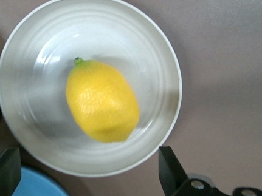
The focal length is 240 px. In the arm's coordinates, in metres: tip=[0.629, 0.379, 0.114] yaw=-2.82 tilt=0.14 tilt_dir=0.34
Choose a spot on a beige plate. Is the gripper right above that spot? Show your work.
Beige plate: pixel (30, 100)
Going straight down, the gripper lands at: (100, 124)
Gap right in the picture ≈ -0.091 m
Gap up in the picture ≈ 0.005 m
Picture right, in the arm's axes = (cos(yaw), sin(yaw)) = (cos(-2.82), sin(-2.82)) = (-0.949, -0.316)
Picture up, in the arm's axes = (-sin(yaw), cos(yaw)) = (0.316, -0.949)
Move = gap right · picture right + gap up · picture up = -0.091 · (-0.949, -0.316) + 0.005 · (0.316, -0.949) = (0.088, 0.024) m
Target = tip + move = (0.629, 0.379) + (0.088, 0.024) = (0.717, 0.403) m
Distance to move = √(0.088² + 0.024²) = 0.091 m
Lined up (within 0.02 m)? 0.091 ≥ 0.02, so no
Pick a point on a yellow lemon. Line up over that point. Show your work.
Yellow lemon: pixel (102, 100)
Going straight down, the gripper lands at: (100, 124)
Gap right in the picture ≈ 0.003 m
Gap up in the picture ≈ 0.022 m
Picture right, in the arm's axes = (cos(yaw), sin(yaw)) = (cos(-2.82), sin(-2.82)) = (-0.949, -0.316)
Picture up, in the arm's axes = (-sin(yaw), cos(yaw)) = (0.316, -0.949)
Move = gap right · picture right + gap up · picture up = 0.003 · (-0.949, -0.316) + 0.022 · (0.316, -0.949) = (0.004, -0.022) m
Target = tip + move = (0.629, 0.379) + (0.004, -0.022) = (0.633, 0.357) m
Distance to move = √(0.004² + (-0.022)²) = 0.022 m
Lined up before moving (within 0.02 m)? 0.022 ≥ 0.02, so no
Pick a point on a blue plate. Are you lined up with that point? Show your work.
Blue plate: pixel (34, 194)
Going straight down, the gripper lands at: (100, 124)
Gap right in the picture ≈ -0.093 m
Gap up in the picture ≈ -0.114 m
Picture right, in the arm's axes = (cos(yaw), sin(yaw)) = (cos(-2.82), sin(-2.82)) = (-0.949, -0.316)
Picture up, in the arm's axes = (-sin(yaw), cos(yaw)) = (0.316, -0.949)
Move = gap right · picture right + gap up · picture up = -0.093 · (-0.949, -0.316) + (-0.114) · (0.316, -0.949) = (0.052, 0.138) m
Target = tip + move = (0.629, 0.379) + (0.052, 0.138) = (0.681, 0.517) m
Distance to move = √(0.052² + 0.138²) = 0.147 m
Lined up (within 0.02 m)? 0.147 ≥ 0.02, so no
